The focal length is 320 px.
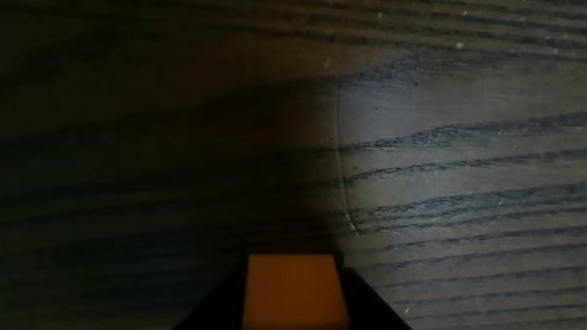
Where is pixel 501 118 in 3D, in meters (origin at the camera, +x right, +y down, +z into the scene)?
(0.056, -0.013, 0.085)

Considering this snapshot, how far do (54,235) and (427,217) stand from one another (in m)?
0.109

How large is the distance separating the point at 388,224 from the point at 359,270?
18mm

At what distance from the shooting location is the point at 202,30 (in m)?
0.073

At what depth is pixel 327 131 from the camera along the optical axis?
0.083m

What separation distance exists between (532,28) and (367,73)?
0.042 metres

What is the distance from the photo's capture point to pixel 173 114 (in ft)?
0.259

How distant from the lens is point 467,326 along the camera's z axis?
110 millimetres

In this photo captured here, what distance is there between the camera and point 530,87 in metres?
0.083

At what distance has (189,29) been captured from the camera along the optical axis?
0.073 m

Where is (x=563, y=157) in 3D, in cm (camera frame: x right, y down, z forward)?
(7.7, -0.2, 9.0)

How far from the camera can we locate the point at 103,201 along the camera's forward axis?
0.085 meters

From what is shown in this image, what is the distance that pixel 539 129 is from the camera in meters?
0.087

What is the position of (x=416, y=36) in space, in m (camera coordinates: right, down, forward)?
(0.030, -0.031, 0.077)

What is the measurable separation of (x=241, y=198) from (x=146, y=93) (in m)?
0.036

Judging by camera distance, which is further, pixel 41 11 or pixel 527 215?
pixel 527 215

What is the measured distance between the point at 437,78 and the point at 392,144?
20mm

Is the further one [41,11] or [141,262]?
[141,262]

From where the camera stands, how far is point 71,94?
0.076 metres
